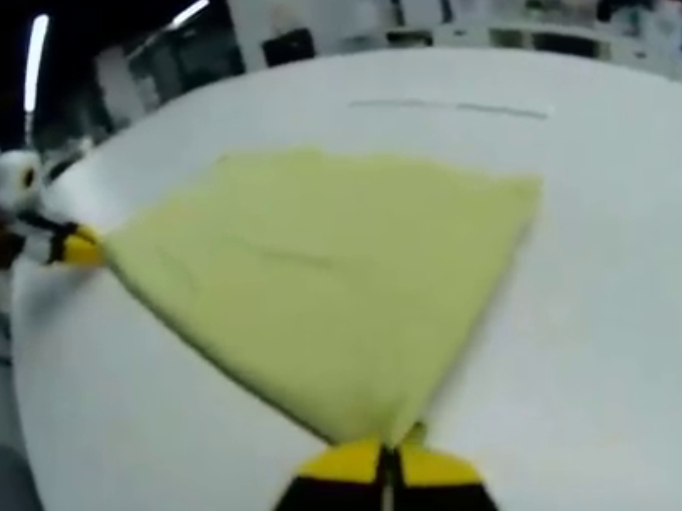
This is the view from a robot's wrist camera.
Query: Estimate the camera's range to pixel x=617, y=181.
Result: Around 217 millimetres
Query: between pixel x=282, y=59 and pixel x=521, y=258 which is further from camera
Result: Pixel x=282, y=59
Query: how far away is pixel x=597, y=285 from the camera in this shot
Result: Around 150 millimetres
